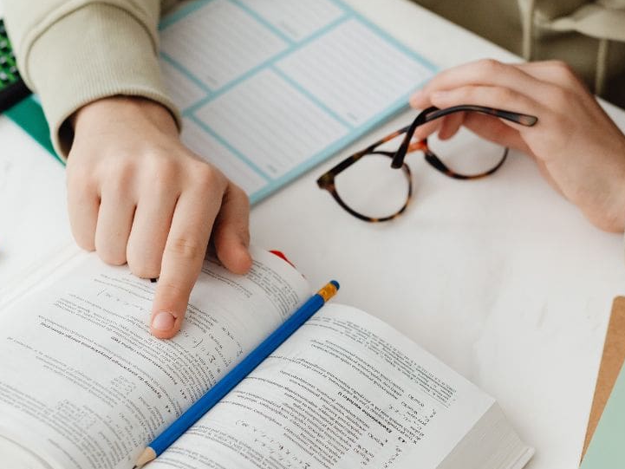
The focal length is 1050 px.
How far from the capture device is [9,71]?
99cm

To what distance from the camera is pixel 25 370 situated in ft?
2.22

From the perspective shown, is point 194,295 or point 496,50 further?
point 496,50

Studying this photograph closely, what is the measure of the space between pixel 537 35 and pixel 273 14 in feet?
0.99

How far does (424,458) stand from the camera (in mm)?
681

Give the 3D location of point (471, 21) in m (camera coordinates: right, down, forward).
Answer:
(0.18, -0.25, 1.22)

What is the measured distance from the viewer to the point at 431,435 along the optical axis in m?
0.69

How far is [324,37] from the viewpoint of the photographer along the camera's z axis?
1.03 m

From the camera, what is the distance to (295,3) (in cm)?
106

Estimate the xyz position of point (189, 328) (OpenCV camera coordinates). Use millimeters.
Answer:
(-86, 66, 734)

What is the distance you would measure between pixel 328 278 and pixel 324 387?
0.15 metres

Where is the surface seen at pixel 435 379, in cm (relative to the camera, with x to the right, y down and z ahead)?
(9, 10, 73)

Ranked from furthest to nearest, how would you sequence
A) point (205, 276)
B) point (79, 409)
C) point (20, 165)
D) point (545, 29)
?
1. point (545, 29)
2. point (20, 165)
3. point (205, 276)
4. point (79, 409)

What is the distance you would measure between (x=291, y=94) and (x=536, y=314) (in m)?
0.32

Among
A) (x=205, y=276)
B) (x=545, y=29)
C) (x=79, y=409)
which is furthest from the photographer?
(x=545, y=29)

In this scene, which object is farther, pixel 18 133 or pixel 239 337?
pixel 18 133

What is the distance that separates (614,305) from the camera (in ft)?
2.66

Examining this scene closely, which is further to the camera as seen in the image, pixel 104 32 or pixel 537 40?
pixel 537 40

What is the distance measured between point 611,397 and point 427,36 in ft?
1.44

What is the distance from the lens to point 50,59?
93cm

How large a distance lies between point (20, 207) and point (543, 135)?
44cm

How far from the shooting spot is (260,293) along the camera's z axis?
2.51ft

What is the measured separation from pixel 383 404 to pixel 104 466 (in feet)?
0.61
